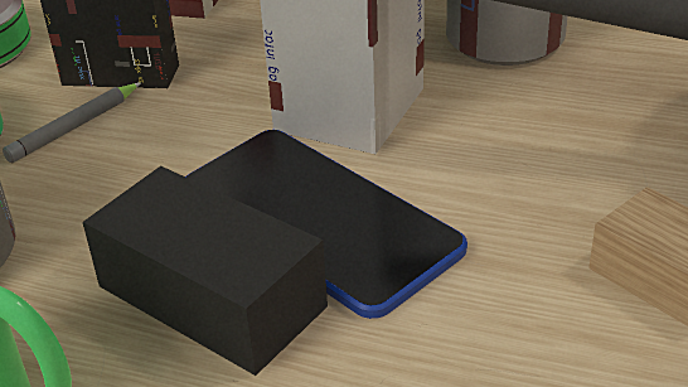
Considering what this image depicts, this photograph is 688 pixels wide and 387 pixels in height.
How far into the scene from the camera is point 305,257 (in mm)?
449

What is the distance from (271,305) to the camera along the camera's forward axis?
17.29 inches

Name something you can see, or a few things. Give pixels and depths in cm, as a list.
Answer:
- block (674, 257): 45.8 cm
- phone (343, 212): 52.3 cm

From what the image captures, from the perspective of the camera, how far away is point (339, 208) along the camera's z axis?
0.526 metres

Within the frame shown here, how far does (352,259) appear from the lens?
49.5 centimetres

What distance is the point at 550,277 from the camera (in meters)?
0.491

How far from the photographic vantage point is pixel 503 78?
24.85 inches

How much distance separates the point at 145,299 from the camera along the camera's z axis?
475 millimetres
